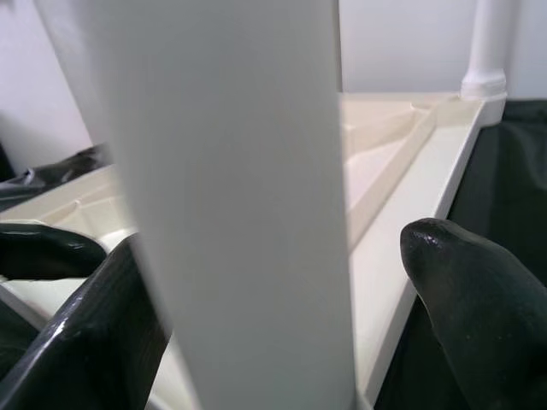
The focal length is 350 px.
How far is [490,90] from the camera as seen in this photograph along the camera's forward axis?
44.9 centimetres

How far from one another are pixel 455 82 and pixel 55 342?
526mm

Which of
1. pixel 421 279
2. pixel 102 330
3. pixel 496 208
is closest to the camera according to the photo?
pixel 102 330

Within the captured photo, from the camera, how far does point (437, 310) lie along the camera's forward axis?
0.080 metres

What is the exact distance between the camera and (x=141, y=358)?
0.065m

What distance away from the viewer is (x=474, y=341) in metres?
0.066

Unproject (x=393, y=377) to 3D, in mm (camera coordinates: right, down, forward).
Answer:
(56, 83, 160)

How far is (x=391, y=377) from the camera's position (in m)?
0.160

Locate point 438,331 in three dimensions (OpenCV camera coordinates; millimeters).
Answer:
(38, 31, 79)

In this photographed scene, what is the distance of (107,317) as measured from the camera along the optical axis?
5.9 centimetres

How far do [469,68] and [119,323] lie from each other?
1.700 feet

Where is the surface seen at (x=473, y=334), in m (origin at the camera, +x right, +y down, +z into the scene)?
(0.039, 0.026, 0.066)

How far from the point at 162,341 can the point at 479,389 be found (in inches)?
2.45

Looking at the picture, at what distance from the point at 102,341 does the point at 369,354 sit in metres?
0.143

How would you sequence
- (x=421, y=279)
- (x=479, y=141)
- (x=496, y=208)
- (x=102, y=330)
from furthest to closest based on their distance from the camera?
(x=479, y=141) → (x=496, y=208) → (x=421, y=279) → (x=102, y=330)

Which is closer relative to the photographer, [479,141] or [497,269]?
[497,269]

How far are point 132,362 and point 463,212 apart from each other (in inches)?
11.33

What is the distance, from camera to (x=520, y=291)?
0.060 metres

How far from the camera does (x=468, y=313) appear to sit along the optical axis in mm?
68

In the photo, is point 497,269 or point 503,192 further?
point 503,192

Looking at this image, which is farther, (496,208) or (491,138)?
(491,138)

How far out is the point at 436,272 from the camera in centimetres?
8.1

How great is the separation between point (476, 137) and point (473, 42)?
0.124 m
